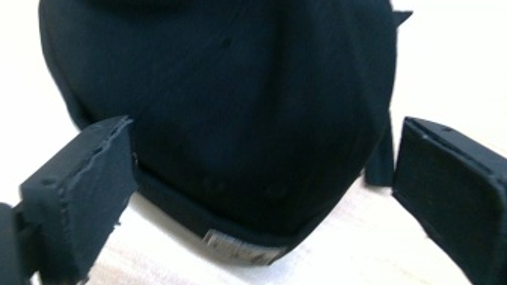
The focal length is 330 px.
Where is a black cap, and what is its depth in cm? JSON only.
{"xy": [218, 30], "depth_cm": 12.2}
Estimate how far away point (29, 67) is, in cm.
17.5
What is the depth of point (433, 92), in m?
0.238
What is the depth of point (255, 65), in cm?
11.9
